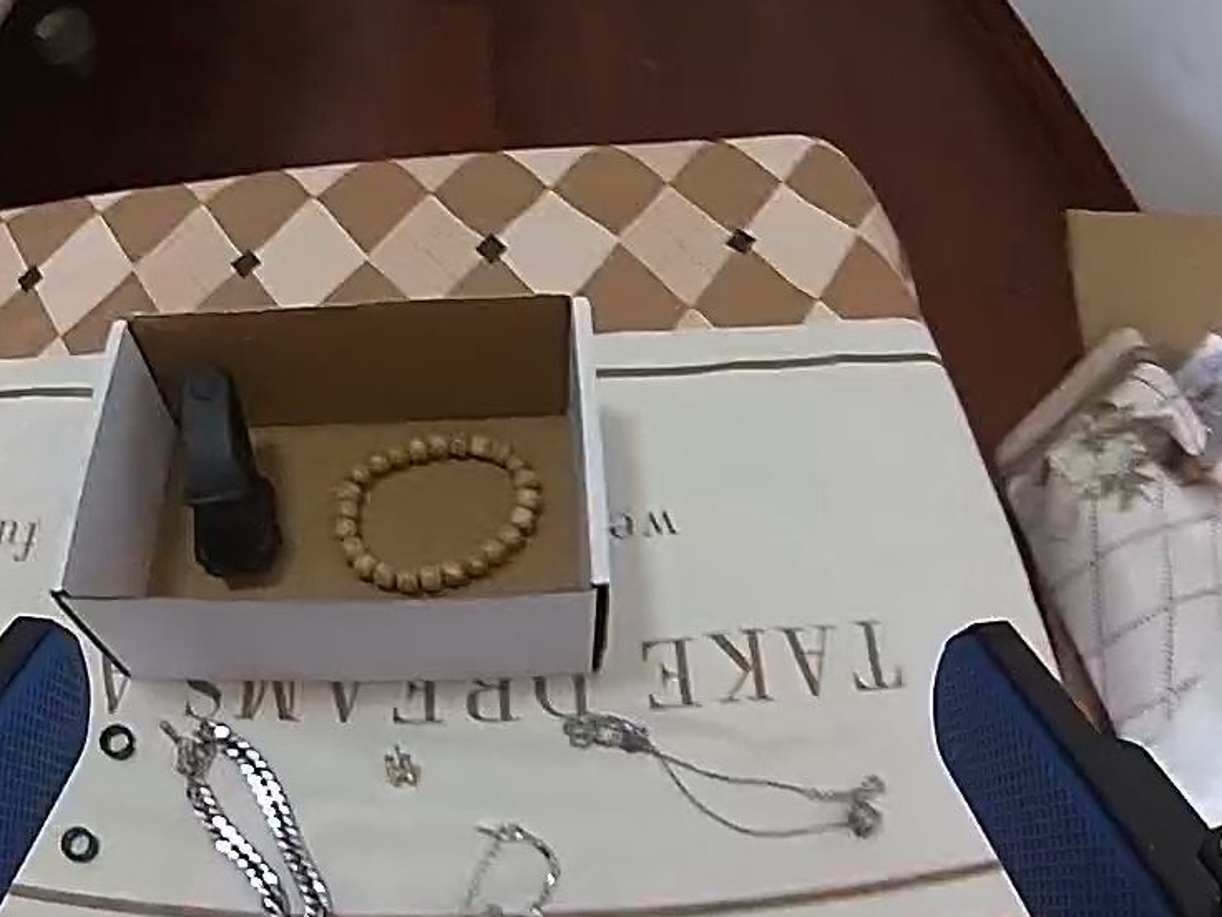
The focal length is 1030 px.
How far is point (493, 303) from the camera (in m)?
0.378
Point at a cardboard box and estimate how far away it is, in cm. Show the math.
Location: (336, 386)
Edge pixels: (328, 308), (338, 679)
Apparent span = sqrt((338 - 328)^2 + (679 - 308)^2) = 371 px
Real span ≈ 13.7 cm
Distance = focal length * real span / apparent span = 1030 * 13.7 / 371 = 38.0 cm
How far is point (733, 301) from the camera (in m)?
0.464
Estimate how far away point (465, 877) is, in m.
0.306
